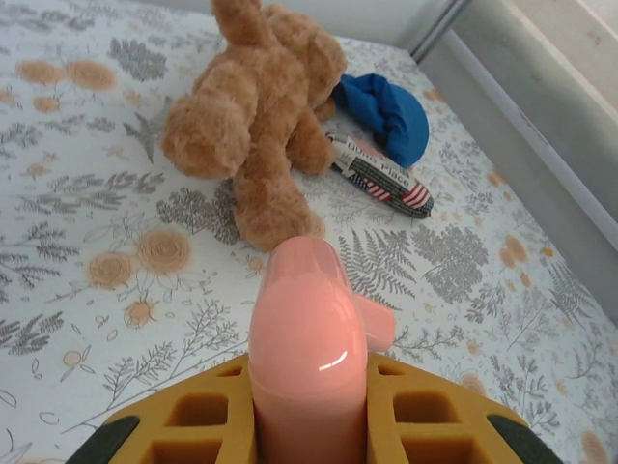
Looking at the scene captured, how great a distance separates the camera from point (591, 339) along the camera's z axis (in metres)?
0.539

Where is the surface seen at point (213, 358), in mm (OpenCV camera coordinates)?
(-67, 92, 277)

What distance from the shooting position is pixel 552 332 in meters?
0.502

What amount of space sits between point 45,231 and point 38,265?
27mm

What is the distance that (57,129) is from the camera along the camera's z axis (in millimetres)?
312

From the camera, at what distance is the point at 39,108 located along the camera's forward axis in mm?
314

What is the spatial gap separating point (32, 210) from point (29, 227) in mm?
15

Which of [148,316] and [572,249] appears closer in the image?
[148,316]

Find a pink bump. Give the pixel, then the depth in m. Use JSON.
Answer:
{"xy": [376, 325], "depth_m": 0.337}

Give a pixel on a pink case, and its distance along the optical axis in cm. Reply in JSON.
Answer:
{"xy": [307, 329], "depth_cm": 6.2}

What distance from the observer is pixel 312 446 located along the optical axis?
63mm

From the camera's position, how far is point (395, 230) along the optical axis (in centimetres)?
45.5

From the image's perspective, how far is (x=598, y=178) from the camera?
2.202 feet

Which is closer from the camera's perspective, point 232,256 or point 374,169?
point 232,256

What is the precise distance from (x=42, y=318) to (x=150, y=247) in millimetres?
86

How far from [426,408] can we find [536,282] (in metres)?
0.572

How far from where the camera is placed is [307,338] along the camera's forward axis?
61mm

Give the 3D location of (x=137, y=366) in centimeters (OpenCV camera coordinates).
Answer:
(-11.1, 8.9, 25.1)

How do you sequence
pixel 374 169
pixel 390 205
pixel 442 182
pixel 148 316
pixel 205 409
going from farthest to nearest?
pixel 442 182
pixel 390 205
pixel 374 169
pixel 148 316
pixel 205 409
